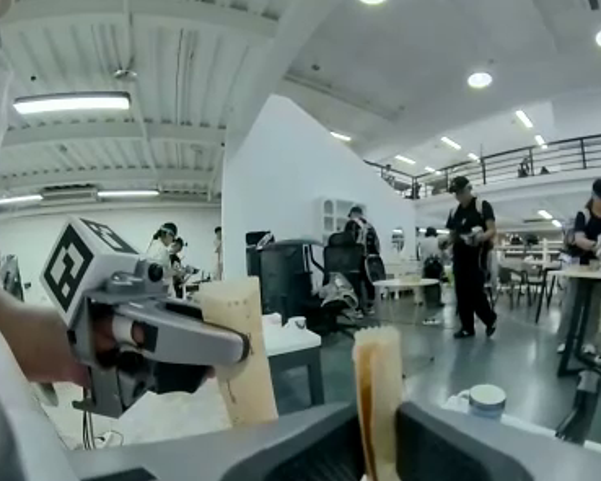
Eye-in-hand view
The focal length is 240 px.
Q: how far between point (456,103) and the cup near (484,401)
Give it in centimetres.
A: Straight line: 807.0 centimetres.
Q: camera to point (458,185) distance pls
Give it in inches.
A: 78.1 inches or so.
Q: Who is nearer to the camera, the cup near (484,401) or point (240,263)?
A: The closer one is the cup near (484,401).
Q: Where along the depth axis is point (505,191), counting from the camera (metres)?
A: The camera is 4.624 metres from point (505,191).
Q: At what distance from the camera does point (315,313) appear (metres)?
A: Roughly 2.616 metres.
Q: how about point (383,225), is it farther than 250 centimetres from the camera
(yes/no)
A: Yes.
